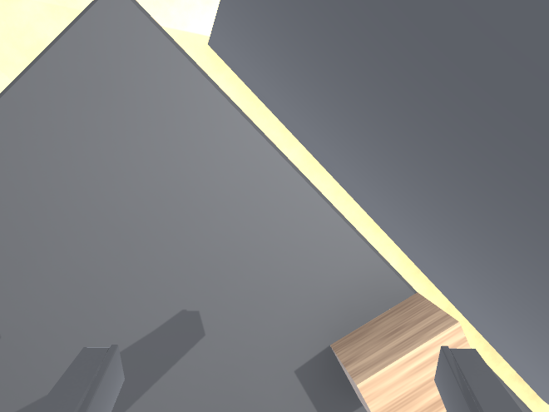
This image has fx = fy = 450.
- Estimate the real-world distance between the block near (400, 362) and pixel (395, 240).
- I get 0.794 m.
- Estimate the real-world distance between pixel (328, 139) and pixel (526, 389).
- I get 0.950 m.
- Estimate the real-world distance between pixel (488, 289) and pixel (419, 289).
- I get 0.392 m.
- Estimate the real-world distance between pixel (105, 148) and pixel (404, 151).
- I get 0.347 m.
